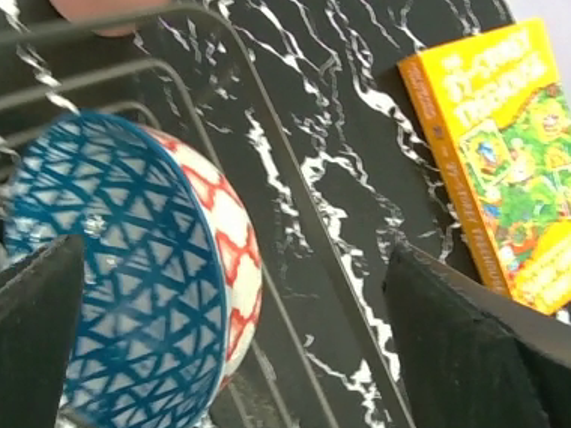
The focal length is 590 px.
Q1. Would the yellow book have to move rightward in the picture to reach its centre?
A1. No

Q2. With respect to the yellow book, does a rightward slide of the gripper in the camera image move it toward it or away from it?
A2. Toward it

